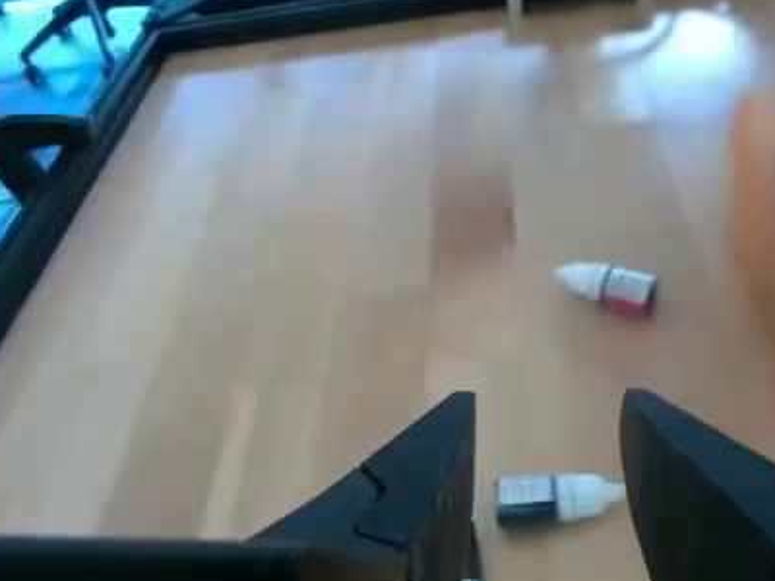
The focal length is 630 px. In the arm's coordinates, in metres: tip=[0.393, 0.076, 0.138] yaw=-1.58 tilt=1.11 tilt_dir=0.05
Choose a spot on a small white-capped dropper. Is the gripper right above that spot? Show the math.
Small white-capped dropper: at (557, 498)
Spot straight below the gripper: below the image
Error right in the image ≈ 0.004 m
Error up in the image ≈ 0.049 m
Image right, in the arm's axes = (cos(yaw), sin(yaw)) = (cos(-1.58), sin(-1.58)) = (-0.009, -1.000)
Image up, in the arm's axes = (-sin(yaw), cos(yaw)) = (1.000, -0.009)
Move = error right × image right + error up × image up = 0.004 × (-0.009, -1.000) + 0.049 × (1.000, -0.009) = (0.049, -0.004) m
New position = tip + move = (0.393, 0.076) + (0.049, -0.004) = (0.442, 0.072) m
Distance to move = √(0.049² + (-0.004)²) = 0.049 m
Lined up (within 0.02 m)? 0.049 ≥ 0.02, so no
